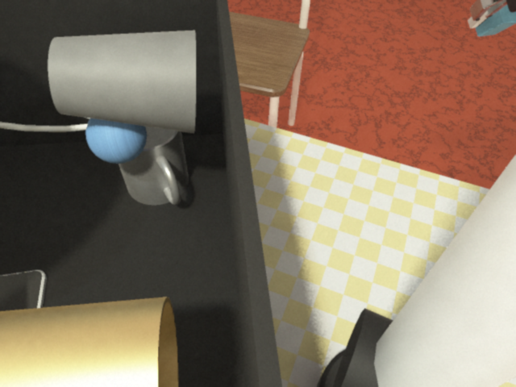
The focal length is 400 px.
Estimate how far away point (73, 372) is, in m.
0.195
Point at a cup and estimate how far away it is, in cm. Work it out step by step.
Pixel: (126, 78)
Opposite edges: (49, 81), (195, 81)
Size in pixels = 195 - 49 = 146 px
Real size ≈ 11.3 cm
Distance from the camera = focal length · real size / size in pixels = 400 · 11.3 / 146 = 31.0 cm
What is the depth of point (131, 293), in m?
0.420
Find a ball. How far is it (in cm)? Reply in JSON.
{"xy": [115, 140], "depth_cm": 37.0}
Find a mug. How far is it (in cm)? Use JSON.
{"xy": [90, 345], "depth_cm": 20.3}
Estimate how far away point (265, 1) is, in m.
2.536
